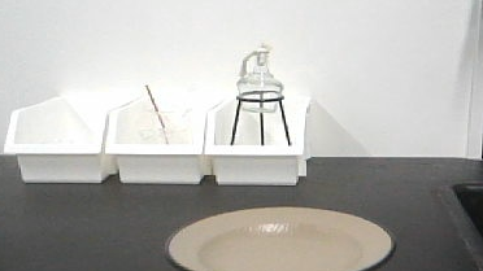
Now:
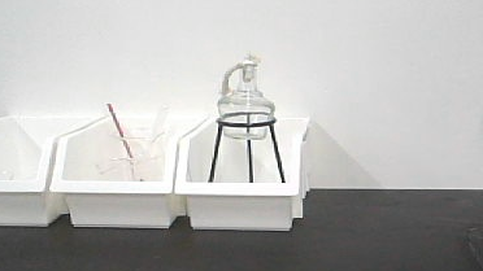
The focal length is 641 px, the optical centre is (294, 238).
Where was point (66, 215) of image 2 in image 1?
[115, 175]
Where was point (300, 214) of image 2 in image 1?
[304, 173]
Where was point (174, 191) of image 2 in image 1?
[204, 152]
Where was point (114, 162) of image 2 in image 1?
[154, 131]
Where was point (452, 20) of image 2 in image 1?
[427, 16]
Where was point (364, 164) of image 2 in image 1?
[356, 135]
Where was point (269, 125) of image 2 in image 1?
[278, 100]
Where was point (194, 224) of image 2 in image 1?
[219, 181]
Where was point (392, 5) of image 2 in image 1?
[379, 4]
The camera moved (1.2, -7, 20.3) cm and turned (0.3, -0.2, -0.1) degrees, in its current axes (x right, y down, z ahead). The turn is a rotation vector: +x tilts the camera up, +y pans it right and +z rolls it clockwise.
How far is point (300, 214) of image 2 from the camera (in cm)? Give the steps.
In image 1: (304, 173)
Lens distortion: small
With the camera's turn undone = (304, 173) rotated by (-0.3, 0.2, 0.1) degrees = (306, 176)
Parallax in y = 176 − 214 = -38 px
Pixels from centre = 176 − 238 = -62 px
Depth = (focal length × move down − pixels from centre × move ahead) / parallax = (641 × (-7) − (-62) × 20.3) / (-38) = (-4487 − (-1258.6)) / (-38) = -3228.4 / (-38) = 85.0 cm
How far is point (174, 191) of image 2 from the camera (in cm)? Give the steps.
In image 1: (204, 152)
Lens distortion: small
With the camera's turn undone = (204, 152) rotated by (-0.3, 0.2, 0.1) degrees = (206, 155)
Parallax in y = 155 − 191 = -36 px
Pixels from centre = 155 − 238 = -83 px
Depth = (focal length × move down − pixels from centre × move ahead) / parallax = (641 × (-7) − (-83) × 20.3) / (-36) = (-4487 − (-1684.9)) / (-36) = -2802.1 / (-36) = 77.8 cm
